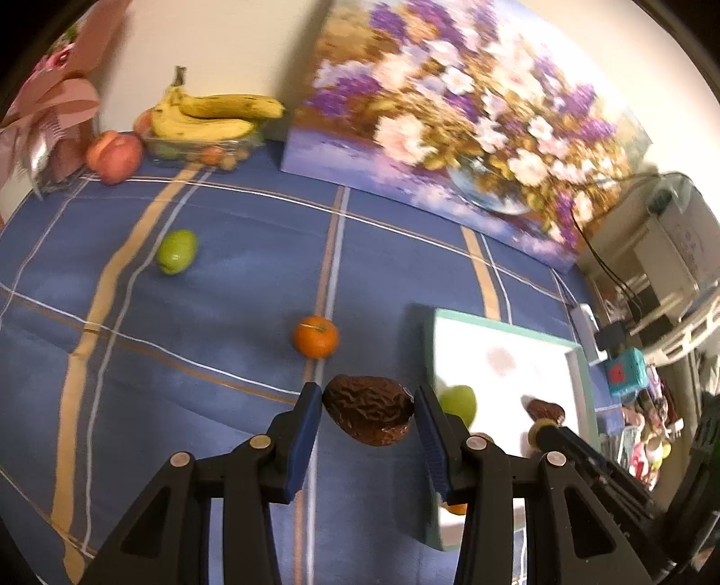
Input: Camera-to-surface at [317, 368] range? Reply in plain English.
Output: The camera is separated from the surface at [317, 368] by 23 centimetres.
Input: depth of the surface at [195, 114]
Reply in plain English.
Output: The distance between the lens and the surface at [195, 114] is 26 centimetres.
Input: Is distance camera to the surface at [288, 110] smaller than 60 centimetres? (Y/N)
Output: Y
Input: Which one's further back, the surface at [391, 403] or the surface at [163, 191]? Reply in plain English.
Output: For the surface at [391, 403] versus the surface at [163, 191], the deeper object is the surface at [163, 191].
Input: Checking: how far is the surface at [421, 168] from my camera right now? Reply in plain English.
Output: The picture puts the surface at [421, 168] at a depth of 35 centimetres.
